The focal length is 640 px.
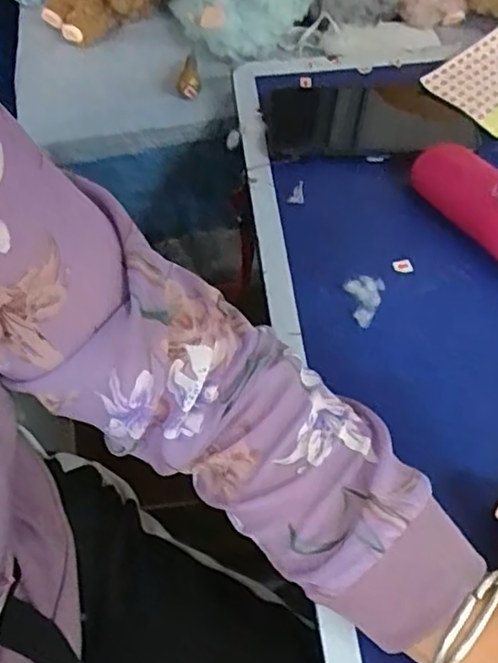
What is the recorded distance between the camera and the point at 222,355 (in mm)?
330

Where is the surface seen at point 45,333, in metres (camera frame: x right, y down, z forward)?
(-0.086, 0.001, 0.270)

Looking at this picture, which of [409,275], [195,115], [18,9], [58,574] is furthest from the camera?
[18,9]

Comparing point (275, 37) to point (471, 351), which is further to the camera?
point (275, 37)

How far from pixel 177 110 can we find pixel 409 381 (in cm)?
33.5

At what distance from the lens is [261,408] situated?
1.073ft

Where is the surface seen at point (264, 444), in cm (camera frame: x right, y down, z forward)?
(0.8, 5.8, 32.2)

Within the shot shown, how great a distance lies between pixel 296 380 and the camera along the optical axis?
0.332 metres

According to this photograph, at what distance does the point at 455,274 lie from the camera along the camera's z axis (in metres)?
0.458

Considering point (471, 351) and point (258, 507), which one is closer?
point (258, 507)

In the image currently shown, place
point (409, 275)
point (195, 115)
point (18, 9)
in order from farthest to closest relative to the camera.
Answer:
point (18, 9), point (195, 115), point (409, 275)

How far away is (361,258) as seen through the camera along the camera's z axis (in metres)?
0.466

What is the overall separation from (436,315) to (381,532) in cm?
19.8

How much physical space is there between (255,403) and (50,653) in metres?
0.218

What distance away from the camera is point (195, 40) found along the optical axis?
24.57 inches

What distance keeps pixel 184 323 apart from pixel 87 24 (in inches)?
16.75

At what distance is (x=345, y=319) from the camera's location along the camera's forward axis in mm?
438

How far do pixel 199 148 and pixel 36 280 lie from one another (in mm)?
365

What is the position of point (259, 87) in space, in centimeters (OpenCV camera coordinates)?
(0.9, -21.0, 56.0)

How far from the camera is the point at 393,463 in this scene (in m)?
0.325

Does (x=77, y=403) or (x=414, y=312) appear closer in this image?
(x=77, y=403)

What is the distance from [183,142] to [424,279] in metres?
0.263

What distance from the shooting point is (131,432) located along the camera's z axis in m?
0.311
